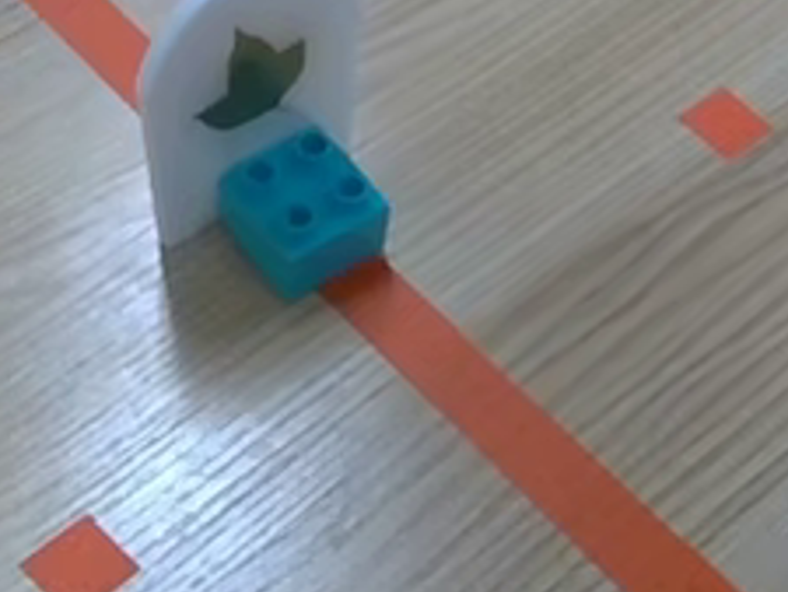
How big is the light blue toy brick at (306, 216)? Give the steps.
True size ≈ 3.6 cm
Opposite edges: (270, 150), (338, 272)
Apparent size = √((338 - 270)² + (272 - 150)²) = 140 px
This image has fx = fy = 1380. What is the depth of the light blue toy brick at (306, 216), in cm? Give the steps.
Distance = focal length · true size / apparent size = 1380 · 3.6 / 140 = 35.5 cm
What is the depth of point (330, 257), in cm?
35.0
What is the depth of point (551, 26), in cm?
40.7
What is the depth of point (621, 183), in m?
0.374
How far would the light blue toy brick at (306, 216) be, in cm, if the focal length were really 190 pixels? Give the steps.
Distance = focal length · true size / apparent size = 190 · 3.6 / 140 = 4.9 cm
